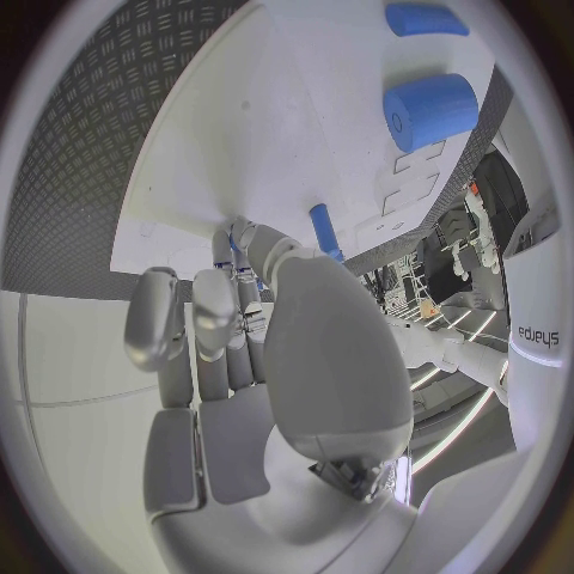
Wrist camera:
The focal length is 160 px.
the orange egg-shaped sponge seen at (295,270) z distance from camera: not visible
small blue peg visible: yes
